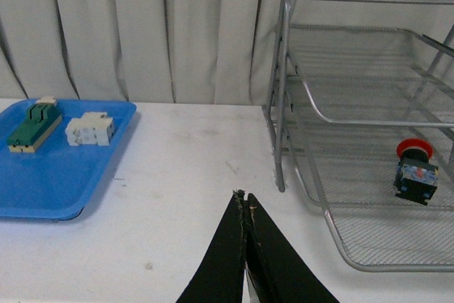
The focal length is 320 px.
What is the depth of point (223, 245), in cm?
7.5
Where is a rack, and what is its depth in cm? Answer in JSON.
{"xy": [283, 95], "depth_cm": 50.4}
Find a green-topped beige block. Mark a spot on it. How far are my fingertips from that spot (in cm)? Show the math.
Where the fingertips would meet: pixel (237, 192), depth ≈ 10.2 cm
Green-topped beige block: pixel (34, 128), depth ≈ 59.7 cm
Forward = object depth - fingertip depth = 59.7 - 10.2 = 49.5 cm
Right of the fingertips ≈ -33.4 cm
Down from the fingertips ≈ -1.4 cm
Total distance = sqrt(forward^2 + right^2 + down^2) = sqrt(49.5^2 + (-33.4)^2 + (-1.4)^2) = 59.7 cm
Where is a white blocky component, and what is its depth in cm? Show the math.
Pixel: (90, 130)
Edge pixels: (65, 129), (114, 129)
Apparent size = 114 - 65 = 49 px
Physical size ≈ 8.5 cm
Depth = focal length * physical size / apparent size = 320 * 8.5 / 49 = 55.5 cm
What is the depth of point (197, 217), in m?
0.45
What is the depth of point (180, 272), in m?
0.38
